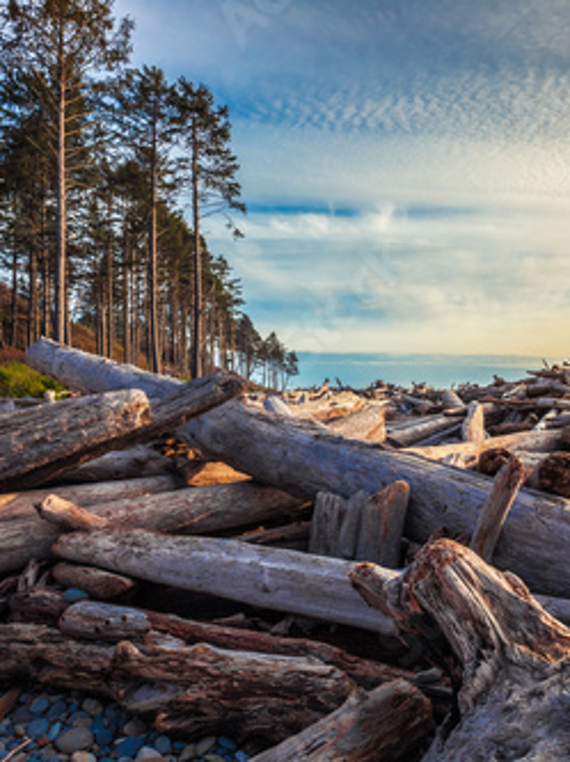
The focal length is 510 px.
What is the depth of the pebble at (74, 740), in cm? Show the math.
Endpoints: (54, 744), (93, 735)
Physical span ≈ 20.3 cm
Apparent span = √((93 - 54)² + (744 - 735)²) = 40 px
Depth = focal length · physical span / apparent span = 510 · 20.3 / 40 = 258.8 cm
